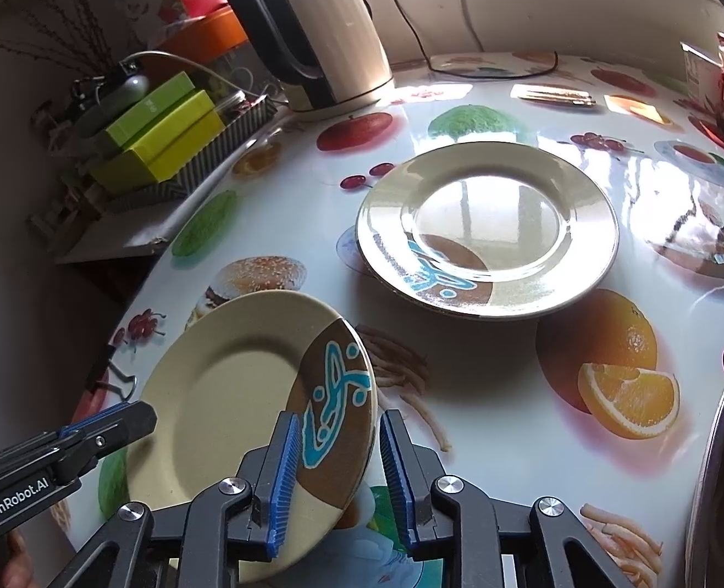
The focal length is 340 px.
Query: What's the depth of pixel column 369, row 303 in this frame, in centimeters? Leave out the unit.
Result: 18.0
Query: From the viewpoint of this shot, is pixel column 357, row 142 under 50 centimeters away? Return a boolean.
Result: True
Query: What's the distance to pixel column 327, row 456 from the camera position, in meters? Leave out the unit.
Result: 0.111
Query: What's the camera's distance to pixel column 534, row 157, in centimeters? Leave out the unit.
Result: 18.9
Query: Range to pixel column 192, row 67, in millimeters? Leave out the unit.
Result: 409
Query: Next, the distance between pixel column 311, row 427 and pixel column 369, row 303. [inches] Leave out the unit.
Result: 3.0
